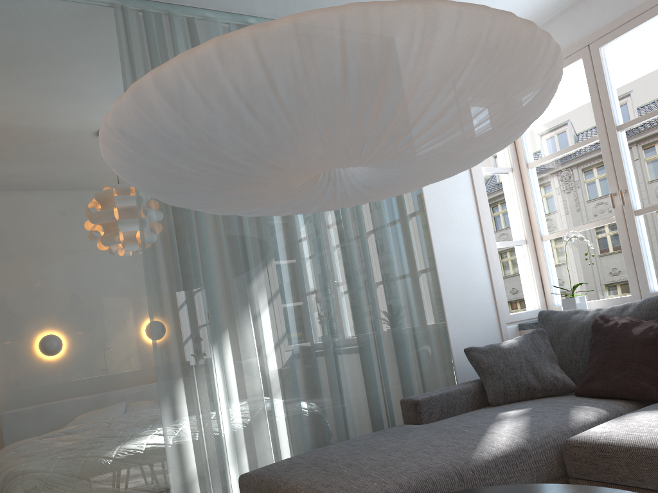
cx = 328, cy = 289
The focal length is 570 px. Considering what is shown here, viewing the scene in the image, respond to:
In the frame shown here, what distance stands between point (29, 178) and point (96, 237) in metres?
0.37

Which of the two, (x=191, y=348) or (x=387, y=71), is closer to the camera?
(x=387, y=71)

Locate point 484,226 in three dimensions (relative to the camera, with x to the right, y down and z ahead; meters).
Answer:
(1.05, -0.42, 3.84)

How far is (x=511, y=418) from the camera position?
8.48 feet

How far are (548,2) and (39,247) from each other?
3306mm

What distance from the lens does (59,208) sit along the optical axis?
2.54m

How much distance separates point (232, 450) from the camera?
2.77m

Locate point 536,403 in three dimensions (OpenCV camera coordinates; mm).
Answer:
(1044, 574, 2853)

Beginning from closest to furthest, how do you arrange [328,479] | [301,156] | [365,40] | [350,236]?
[365,40], [301,156], [328,479], [350,236]

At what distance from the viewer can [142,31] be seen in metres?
2.86

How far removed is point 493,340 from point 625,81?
91.9ft

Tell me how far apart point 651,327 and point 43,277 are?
2.77m

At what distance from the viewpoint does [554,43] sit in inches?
59.2

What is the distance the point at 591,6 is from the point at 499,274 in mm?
1756

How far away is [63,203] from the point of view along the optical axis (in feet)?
8.38

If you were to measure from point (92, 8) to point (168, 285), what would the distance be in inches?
54.7

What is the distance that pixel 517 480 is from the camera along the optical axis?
211cm

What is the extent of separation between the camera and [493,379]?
3.05 metres

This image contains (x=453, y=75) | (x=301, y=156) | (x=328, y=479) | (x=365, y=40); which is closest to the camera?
(x=365, y=40)

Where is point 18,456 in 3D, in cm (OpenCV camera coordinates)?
(-127, 69, 232)

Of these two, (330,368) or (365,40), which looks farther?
(330,368)

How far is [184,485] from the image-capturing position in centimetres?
263

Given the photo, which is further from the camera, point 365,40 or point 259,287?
point 259,287
